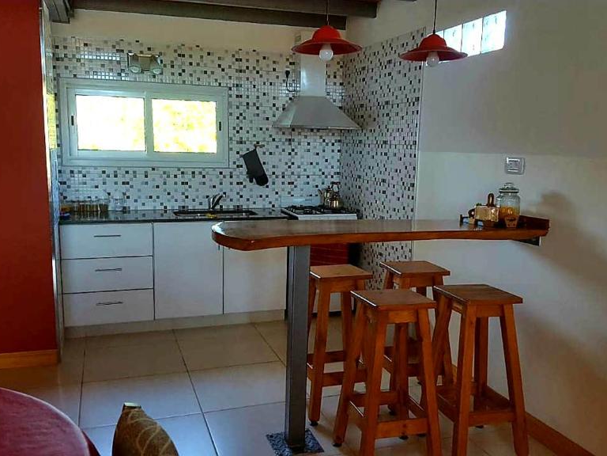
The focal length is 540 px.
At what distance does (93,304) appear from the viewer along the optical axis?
387 centimetres

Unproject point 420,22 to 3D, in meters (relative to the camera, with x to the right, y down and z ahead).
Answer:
(0.79, -1.37, 3.64)

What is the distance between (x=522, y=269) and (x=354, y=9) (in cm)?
245

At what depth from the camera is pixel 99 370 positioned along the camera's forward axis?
11.2ft

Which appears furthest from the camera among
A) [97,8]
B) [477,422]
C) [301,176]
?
[301,176]

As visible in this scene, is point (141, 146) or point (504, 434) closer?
point (504, 434)

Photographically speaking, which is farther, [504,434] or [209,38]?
[209,38]

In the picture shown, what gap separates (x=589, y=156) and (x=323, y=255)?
7.87 feet

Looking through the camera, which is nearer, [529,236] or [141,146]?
[529,236]

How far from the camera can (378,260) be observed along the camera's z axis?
4.30 meters

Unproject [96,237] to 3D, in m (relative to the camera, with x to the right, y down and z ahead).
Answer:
(-1.45, 0.06, 3.81)

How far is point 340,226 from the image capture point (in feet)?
8.16

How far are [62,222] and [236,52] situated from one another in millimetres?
1938

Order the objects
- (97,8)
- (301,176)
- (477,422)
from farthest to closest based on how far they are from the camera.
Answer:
1. (301,176)
2. (97,8)
3. (477,422)

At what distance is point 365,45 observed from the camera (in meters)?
4.43

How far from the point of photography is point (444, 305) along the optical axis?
2.52 meters

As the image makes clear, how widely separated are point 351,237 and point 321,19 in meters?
2.87

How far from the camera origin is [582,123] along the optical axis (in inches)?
93.8

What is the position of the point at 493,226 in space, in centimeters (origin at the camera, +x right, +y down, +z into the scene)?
(90, -1, 258)

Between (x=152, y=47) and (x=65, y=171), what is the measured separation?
1.17 m

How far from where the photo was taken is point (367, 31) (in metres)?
4.37

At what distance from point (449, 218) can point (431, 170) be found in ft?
1.25

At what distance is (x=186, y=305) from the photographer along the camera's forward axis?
4104mm
